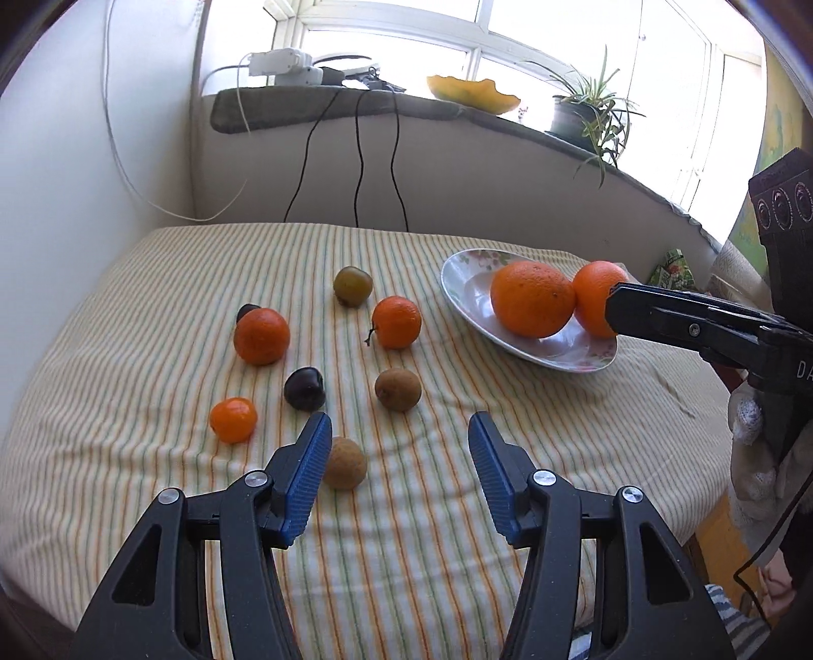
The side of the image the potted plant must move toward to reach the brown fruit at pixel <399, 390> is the left.
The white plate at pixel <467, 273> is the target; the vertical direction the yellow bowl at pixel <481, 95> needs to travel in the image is down.
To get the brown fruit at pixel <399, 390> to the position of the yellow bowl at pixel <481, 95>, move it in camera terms 5.5 inches right, 17.4 inches up and 8.9 inches forward.
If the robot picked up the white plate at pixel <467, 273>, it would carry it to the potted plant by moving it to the right in the frame.
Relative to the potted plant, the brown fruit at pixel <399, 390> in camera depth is closer.
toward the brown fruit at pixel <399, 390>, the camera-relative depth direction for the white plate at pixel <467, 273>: closer
